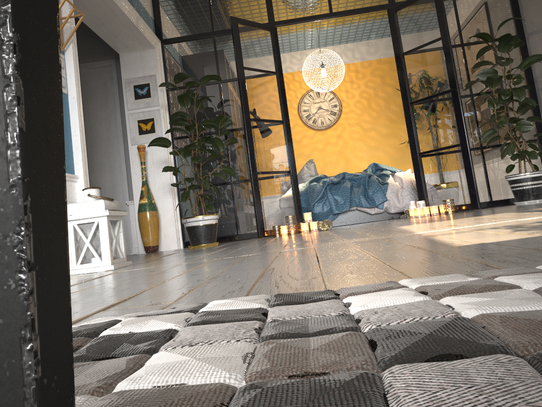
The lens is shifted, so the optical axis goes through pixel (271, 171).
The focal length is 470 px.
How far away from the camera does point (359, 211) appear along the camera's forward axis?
5.52 m

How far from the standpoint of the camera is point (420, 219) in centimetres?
407

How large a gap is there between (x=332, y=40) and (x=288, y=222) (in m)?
3.94

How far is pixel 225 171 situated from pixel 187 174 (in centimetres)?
68

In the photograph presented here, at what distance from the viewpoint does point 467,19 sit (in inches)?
203

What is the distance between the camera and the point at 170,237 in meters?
4.99

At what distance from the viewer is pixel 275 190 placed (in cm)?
487

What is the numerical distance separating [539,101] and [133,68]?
441 cm

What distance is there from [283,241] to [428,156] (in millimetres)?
2370

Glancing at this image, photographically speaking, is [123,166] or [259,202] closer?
[259,202]

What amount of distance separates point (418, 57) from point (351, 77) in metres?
2.94

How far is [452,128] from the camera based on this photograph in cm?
470

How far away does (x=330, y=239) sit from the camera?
105 inches

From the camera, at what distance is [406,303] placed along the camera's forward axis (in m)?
0.52

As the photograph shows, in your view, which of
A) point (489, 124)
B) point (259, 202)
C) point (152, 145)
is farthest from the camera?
point (489, 124)

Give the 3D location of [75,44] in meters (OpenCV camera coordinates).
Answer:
(-1.33, -0.87, 3.19)

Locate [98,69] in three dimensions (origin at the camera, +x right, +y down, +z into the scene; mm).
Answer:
(-2075, -1221, 5623)

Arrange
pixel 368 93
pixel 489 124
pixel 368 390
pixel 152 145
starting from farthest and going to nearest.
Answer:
pixel 368 93 → pixel 489 124 → pixel 152 145 → pixel 368 390

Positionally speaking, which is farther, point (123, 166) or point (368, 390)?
point (123, 166)

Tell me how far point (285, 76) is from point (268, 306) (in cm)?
753

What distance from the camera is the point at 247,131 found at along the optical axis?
4.75 m

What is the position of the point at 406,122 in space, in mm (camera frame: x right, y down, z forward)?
(1475, -529, 5088)

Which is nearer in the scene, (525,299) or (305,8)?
(525,299)
